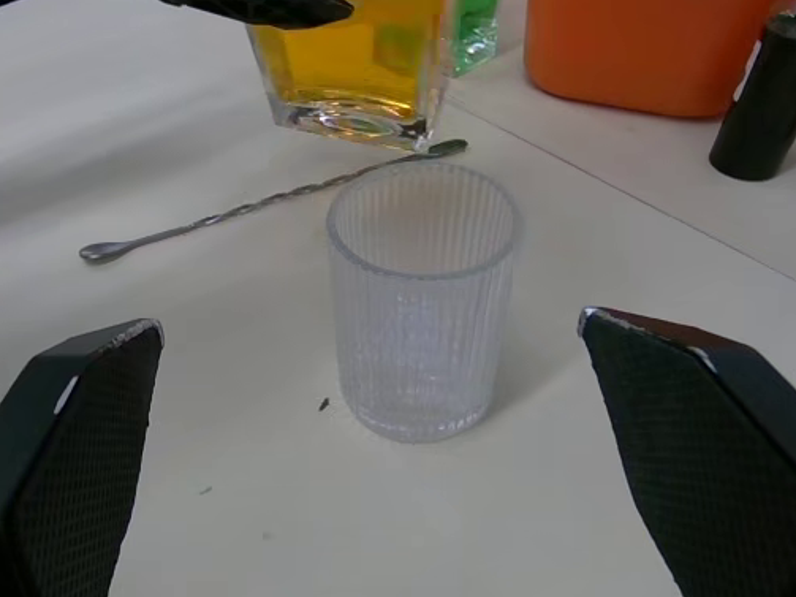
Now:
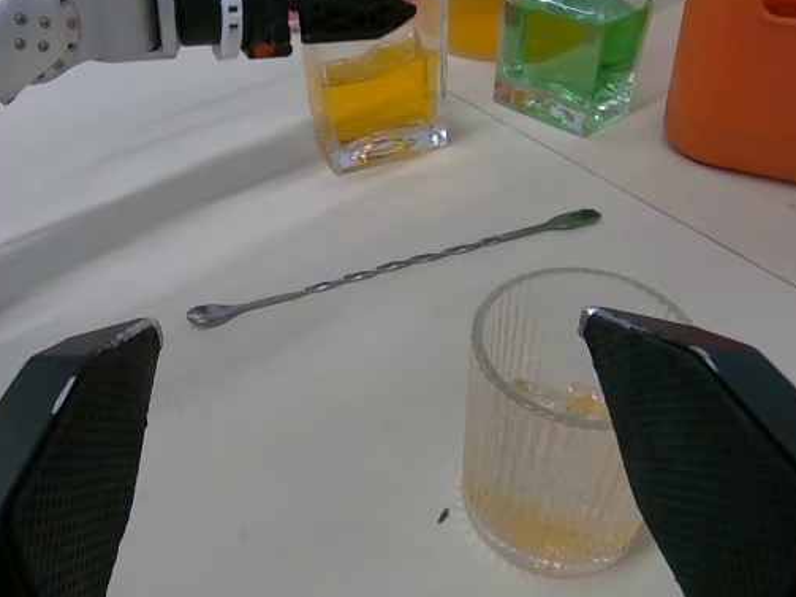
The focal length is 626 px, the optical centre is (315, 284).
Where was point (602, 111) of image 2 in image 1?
[470, 54]
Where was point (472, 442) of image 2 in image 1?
[339, 327]
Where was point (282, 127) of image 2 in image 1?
[171, 80]
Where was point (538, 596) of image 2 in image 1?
[407, 460]
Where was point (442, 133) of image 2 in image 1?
hidden
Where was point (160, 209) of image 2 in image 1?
[50, 161]
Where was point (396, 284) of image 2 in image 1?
[281, 214]
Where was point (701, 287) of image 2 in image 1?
[553, 199]
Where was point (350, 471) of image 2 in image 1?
[239, 376]
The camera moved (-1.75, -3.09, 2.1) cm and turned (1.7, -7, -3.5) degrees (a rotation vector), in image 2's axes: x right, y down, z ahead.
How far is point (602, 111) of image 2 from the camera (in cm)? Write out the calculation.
Same point in image 1: (470, 54)
Lens distortion: small
Without the rotation = (470, 54) rotated by (-1.7, 7, 3.5) degrees = (566, 79)
Disparity in x = 566 - 602 = -36 px
Pixels from centre = 566 - 315 = 251 px
Depth = (focal length × move right - pixels from centre × move ahead) / disparity = (626 × (-1.75) - 251 × 2.1) / (-36) = (-1095.5 - 527.1) / (-36) = -1622.6 / (-36) = 45.1 cm
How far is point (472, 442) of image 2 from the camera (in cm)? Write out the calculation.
Same point in image 1: (339, 327)
Lens distortion: small
Without the rotation = (339, 327) rotated by (-1.7, 7, 3.5) degrees = (413, 350)
Disparity in y = 350 - 442 = -92 px
Pixels from centre = 350 - 284 = 66 px
Depth = (focal length × move down - pixels from centre × move ahead) / disparity = (626 × (-3.09) - 66 × 2.1) / (-92) = (-1934.34 - 138.6) / (-92) = -2072.94 / (-92) = 22.5 cm
